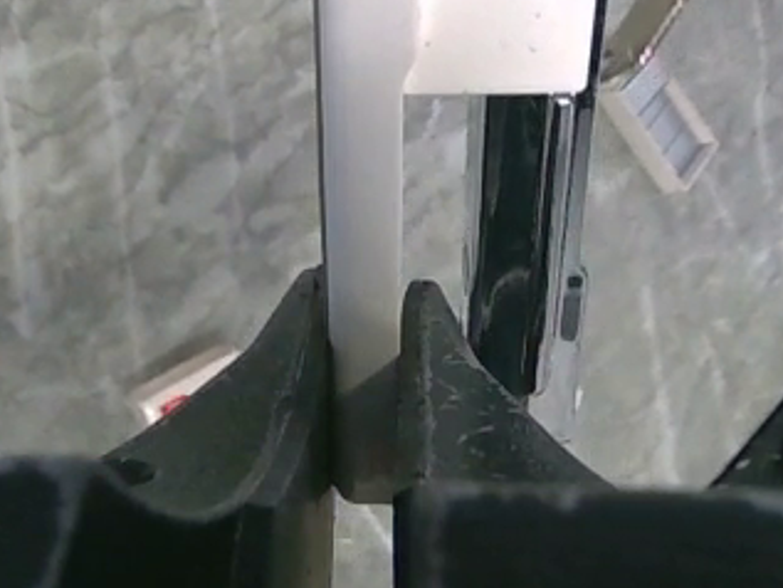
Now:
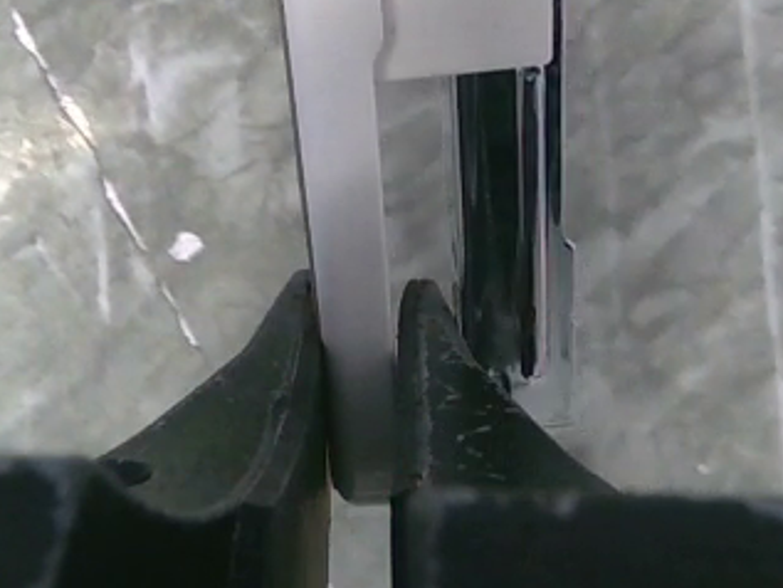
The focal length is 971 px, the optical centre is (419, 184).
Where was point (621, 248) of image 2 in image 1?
[240, 169]
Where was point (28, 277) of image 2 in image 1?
out of view
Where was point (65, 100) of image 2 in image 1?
out of view
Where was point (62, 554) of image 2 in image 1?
on the gripper
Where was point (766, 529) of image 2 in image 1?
on the gripper
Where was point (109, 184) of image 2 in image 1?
out of view
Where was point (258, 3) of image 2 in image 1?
out of view
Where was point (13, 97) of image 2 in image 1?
out of view
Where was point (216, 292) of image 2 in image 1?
out of view
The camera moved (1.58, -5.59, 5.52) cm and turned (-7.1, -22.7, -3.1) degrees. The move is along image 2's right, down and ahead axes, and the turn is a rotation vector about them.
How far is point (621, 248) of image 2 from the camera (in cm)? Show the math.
In image 1: (240, 169)
Lens distortion: small
Without the rotation = (240, 169) rotated by (7.1, 22.7, 3.1) degrees = (635, 47)
Parallax in y = 47 - 248 = -201 px
Pixels from centre = 47 - 184 = -137 px
Depth = (focal length * move down - pixels from centre * move ahead) / parallax = (971 * (-5.59) - (-137) * 5.52) / (-201) = (-5427.89 - (-756.24)) / (-201) = -4671.65 / (-201) = 23.2 cm
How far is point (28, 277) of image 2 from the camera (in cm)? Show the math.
In image 1: out of view, so can't triangulate
Depth ~ 20.6 cm
